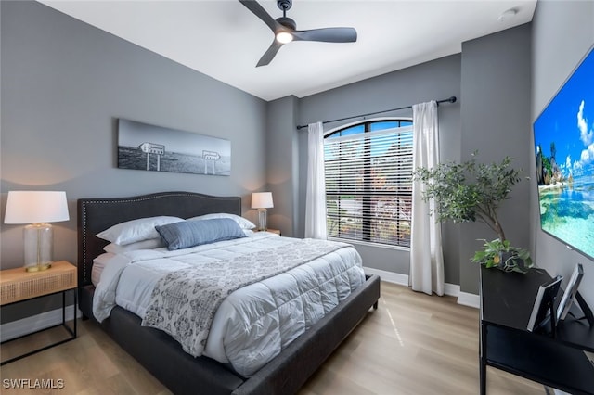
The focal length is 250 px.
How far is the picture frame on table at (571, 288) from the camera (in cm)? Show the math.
Edges: (581, 263), (558, 320)
Real size: about 25.7 cm
Size in the image = sqrt((581 - 558)^2 + (320 - 263)^2) = 61 px
Distance from the camera = focal length * real size / size in the image = 250 * 25.7 / 61 = 105.3 cm
